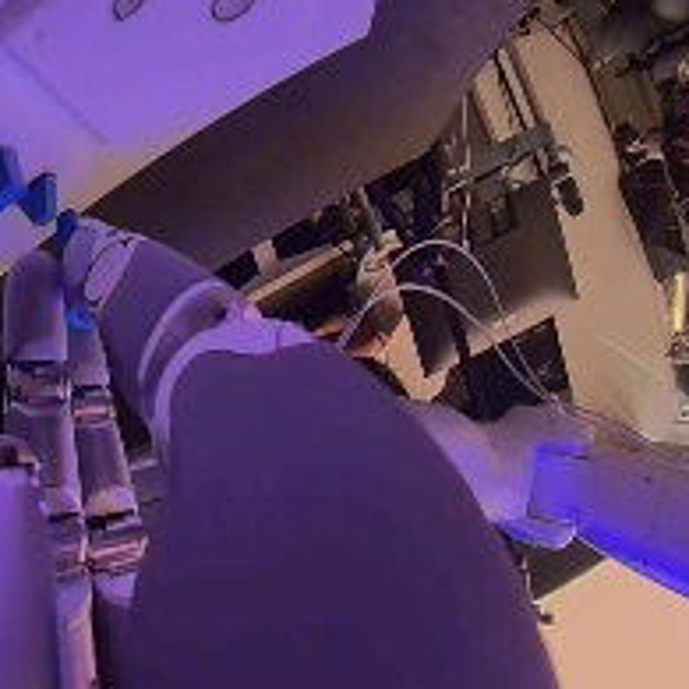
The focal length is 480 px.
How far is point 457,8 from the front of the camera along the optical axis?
0.334 m

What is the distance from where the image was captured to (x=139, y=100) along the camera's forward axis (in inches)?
8.32

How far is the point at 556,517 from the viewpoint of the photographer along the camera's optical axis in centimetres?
46.7

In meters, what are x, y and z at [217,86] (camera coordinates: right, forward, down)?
(-0.063, 0.247, -0.116)

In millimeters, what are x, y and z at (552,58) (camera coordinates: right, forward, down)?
(1384, 2847, -1438)

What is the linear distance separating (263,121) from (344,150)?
7.44 inches

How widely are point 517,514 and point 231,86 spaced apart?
0.404 m

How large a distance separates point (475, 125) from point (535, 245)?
438mm

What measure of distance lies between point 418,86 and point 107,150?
1.036ft

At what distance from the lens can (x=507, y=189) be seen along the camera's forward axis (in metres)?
1.646

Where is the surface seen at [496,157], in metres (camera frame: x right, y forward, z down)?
(0.518, 1.569, -0.494)

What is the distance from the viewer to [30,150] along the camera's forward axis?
181 millimetres

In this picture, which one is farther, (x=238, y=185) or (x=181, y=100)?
(x=238, y=185)

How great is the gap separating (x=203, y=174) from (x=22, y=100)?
8.38 inches

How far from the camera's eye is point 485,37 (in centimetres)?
40.7

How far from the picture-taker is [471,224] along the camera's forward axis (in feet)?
5.416

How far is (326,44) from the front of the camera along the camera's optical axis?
0.281 meters

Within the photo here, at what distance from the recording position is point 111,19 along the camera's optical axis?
0.495 ft
